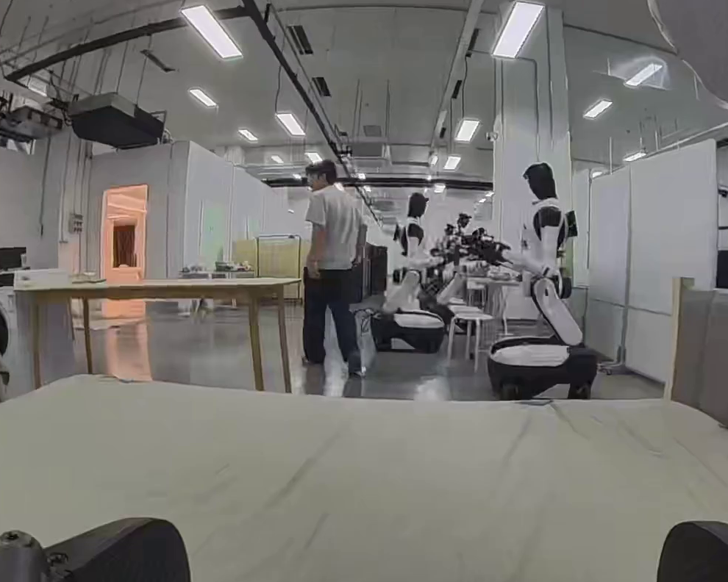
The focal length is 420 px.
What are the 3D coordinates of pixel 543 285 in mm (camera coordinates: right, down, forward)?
(1110, -46, 2437)

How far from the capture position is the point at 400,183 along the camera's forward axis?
26.095 feet

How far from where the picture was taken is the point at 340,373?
10.874ft

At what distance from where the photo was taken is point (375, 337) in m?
3.90

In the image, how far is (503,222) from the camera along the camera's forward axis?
569.0cm

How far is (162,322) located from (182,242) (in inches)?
58.82

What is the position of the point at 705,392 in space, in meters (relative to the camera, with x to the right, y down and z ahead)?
(0.862, 0.248, 0.795)

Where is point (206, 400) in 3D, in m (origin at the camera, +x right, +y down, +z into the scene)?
(-0.440, 0.289, 1.078)

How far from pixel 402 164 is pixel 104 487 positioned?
338.79 inches

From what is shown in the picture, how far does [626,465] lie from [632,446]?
0.346 ft

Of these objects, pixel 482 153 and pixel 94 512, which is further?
pixel 482 153

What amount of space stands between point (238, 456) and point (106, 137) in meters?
7.48

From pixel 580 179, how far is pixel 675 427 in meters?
3.88

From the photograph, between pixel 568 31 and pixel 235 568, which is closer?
pixel 235 568

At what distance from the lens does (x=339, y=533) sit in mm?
499

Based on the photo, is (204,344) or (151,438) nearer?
(151,438)

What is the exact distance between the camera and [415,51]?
6604 mm

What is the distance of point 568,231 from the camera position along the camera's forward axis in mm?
2341

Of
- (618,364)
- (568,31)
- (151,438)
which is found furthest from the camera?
(568,31)

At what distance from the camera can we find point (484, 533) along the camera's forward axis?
48.2 cm

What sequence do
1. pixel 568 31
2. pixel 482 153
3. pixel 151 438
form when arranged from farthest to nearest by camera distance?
pixel 482 153 > pixel 568 31 > pixel 151 438

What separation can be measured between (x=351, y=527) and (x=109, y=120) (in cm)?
725.8

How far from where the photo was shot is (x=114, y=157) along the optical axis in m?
6.76
